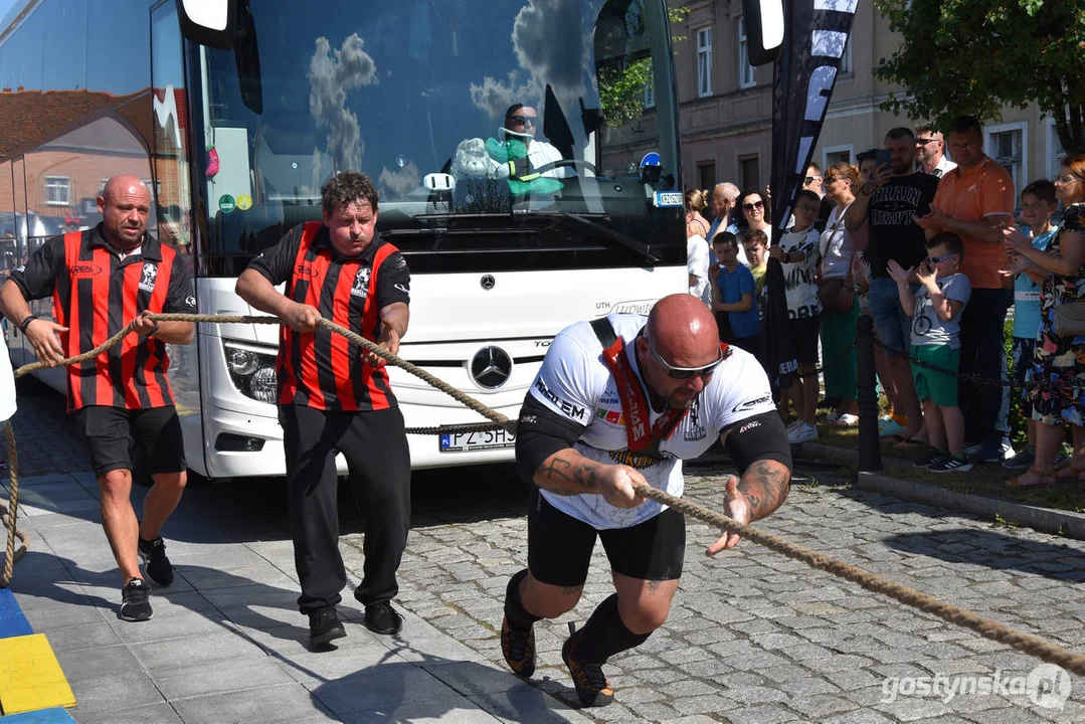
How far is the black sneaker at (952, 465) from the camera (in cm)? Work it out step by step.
Edges: (926, 468), (973, 465)
Actual size across the view ≈ 29.5 cm
Apparent size = √((973 − 926)² + (468 − 465)²) = 47 px
Focal length ≈ 1310 px
Depth = focal length × actual size / apparent size = 1310 × 29.5 / 47 = 822.2 cm
